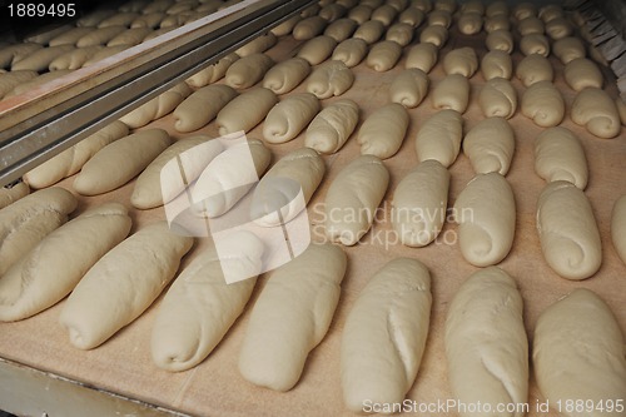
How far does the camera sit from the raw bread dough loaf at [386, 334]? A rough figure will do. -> Close to 84 cm.
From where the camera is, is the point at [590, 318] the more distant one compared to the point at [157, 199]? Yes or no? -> no
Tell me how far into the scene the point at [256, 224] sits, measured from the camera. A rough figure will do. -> Close to 106 cm.
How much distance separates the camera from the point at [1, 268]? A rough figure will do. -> 96 cm, roughly.
